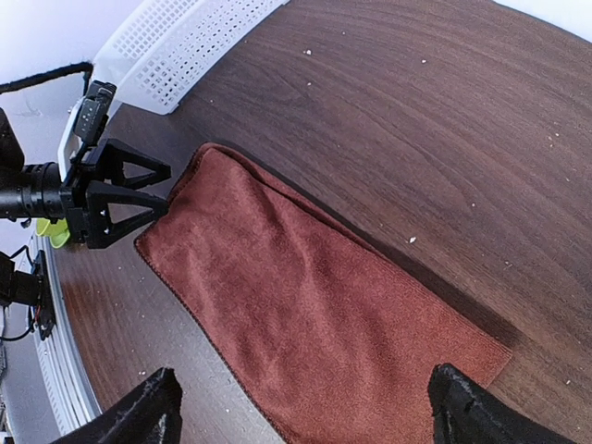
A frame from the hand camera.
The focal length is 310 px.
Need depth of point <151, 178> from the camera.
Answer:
The depth is 32.9 cm.
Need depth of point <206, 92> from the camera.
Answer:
The depth is 39.5 cm.
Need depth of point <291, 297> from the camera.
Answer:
The depth is 23.1 cm.
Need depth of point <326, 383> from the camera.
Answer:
The depth is 20.0 cm.
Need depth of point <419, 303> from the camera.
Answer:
The depth is 18.7 cm.
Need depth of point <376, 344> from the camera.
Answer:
The depth is 19.4 cm.
